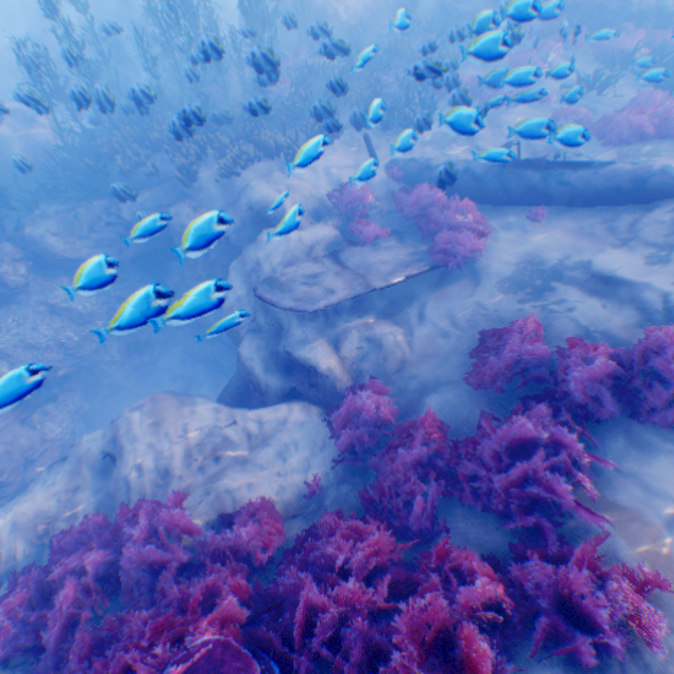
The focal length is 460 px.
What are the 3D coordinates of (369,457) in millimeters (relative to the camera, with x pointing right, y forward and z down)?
(478, 7028, 1797)

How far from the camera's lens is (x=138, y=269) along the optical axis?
1528 cm

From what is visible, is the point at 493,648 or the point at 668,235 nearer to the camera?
the point at 493,648

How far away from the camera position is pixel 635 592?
14.5 ft

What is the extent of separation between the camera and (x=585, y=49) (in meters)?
16.5

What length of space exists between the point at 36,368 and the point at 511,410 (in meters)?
5.60

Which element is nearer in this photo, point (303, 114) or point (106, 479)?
point (106, 479)

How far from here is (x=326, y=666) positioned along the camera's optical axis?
451 centimetres

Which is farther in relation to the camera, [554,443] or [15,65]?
[15,65]

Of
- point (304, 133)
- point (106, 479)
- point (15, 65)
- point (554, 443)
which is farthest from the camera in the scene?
point (15, 65)

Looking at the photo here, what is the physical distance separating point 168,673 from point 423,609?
2.21 metres

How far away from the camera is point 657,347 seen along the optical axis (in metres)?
5.84

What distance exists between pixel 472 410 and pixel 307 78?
46.3 feet

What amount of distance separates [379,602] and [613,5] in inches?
816

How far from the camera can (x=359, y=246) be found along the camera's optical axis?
34.2ft

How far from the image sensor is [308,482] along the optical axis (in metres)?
7.30

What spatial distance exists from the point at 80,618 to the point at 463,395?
19.9 ft

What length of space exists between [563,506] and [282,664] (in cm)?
341

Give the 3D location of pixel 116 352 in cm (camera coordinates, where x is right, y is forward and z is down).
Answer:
(-714, 1481, 46)

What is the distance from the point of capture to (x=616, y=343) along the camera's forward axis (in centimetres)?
666

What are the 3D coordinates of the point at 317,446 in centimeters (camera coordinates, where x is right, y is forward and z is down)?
(-34, 778, 180)

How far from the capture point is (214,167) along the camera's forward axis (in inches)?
538

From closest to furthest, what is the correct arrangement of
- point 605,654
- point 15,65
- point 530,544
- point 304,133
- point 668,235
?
point 605,654 → point 530,544 → point 668,235 → point 304,133 → point 15,65
